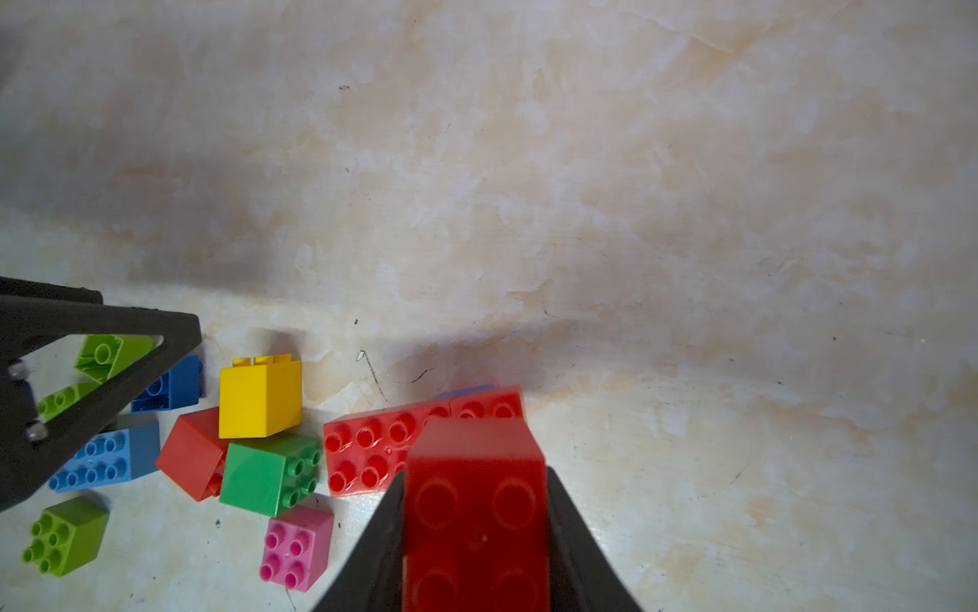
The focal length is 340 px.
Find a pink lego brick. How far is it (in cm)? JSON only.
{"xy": [300, 532], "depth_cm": 20.1}
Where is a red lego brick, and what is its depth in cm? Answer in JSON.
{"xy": [477, 564], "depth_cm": 7.4}
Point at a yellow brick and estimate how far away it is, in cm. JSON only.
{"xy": [263, 387], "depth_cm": 20.1}
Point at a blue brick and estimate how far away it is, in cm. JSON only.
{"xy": [117, 455], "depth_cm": 22.8}
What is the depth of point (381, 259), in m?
0.230
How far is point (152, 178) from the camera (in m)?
0.271
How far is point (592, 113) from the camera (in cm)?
21.5
